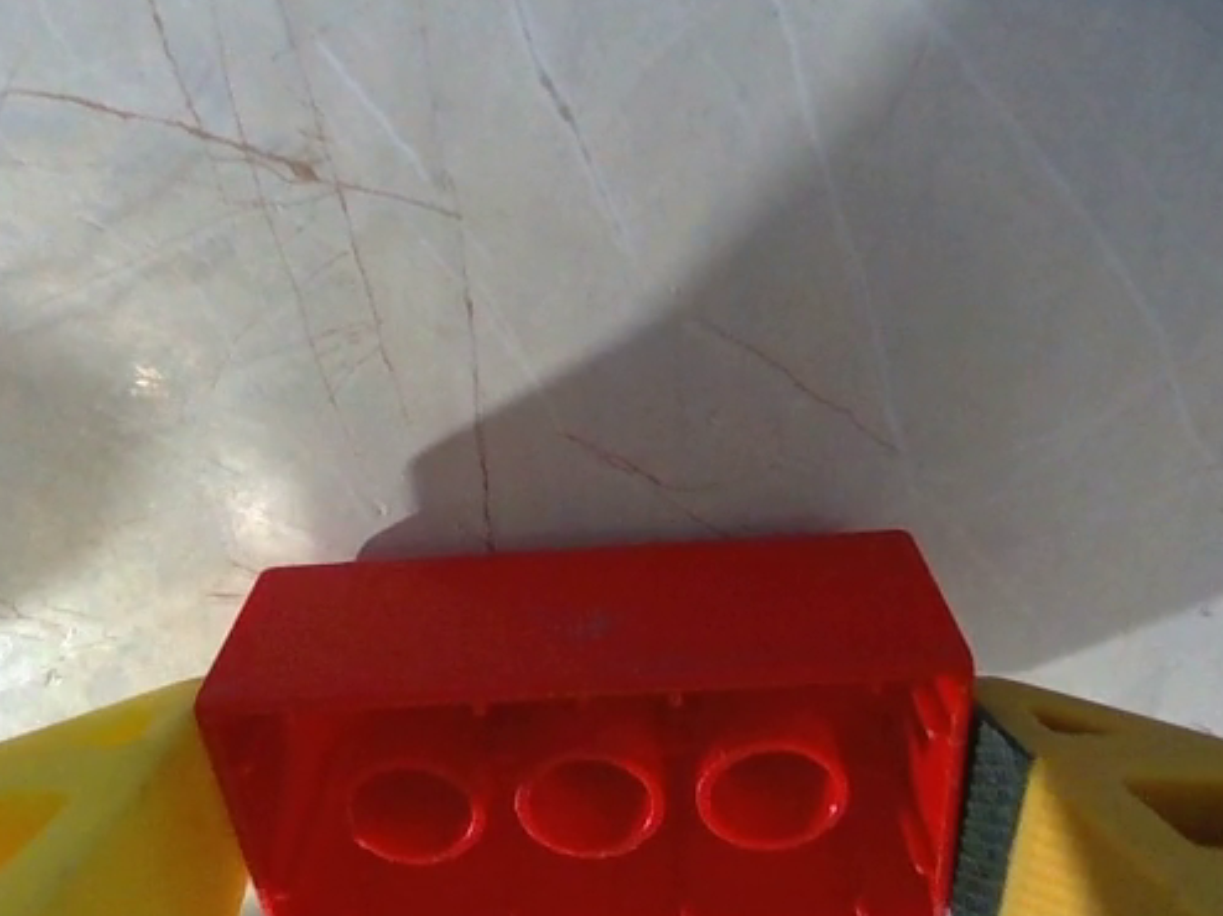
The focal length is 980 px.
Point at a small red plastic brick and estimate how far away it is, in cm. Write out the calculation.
Position in the image: (649, 741)
Edges: (210, 754), (967, 727)
Apparent size = √((967 − 210)² + (754 − 727)²) = 757 px
Real size ≈ 6.4 cm
Depth = focal length × real size ÷ apparent size = 980 × 6.4 ÷ 757 = 8.3 cm
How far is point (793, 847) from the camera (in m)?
0.09
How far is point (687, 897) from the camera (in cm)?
9.2
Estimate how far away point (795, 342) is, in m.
0.09
